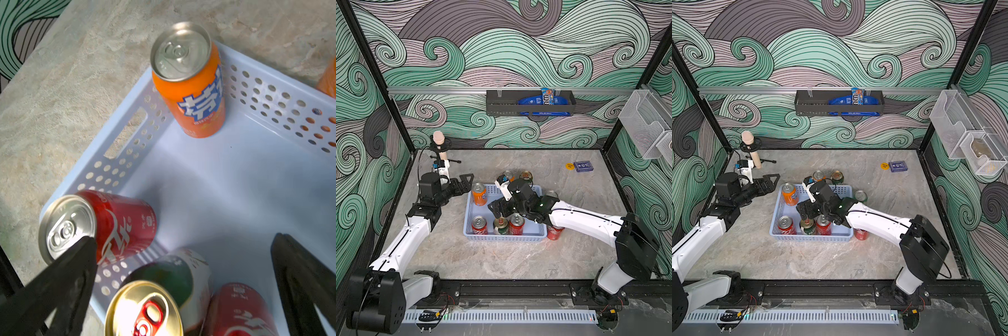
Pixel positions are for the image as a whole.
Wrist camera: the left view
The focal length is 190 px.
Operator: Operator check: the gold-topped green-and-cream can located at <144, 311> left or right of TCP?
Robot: left
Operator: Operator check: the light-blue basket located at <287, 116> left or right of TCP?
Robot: right
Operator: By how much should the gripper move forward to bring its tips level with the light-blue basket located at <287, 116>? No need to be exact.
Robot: 14 centimeters
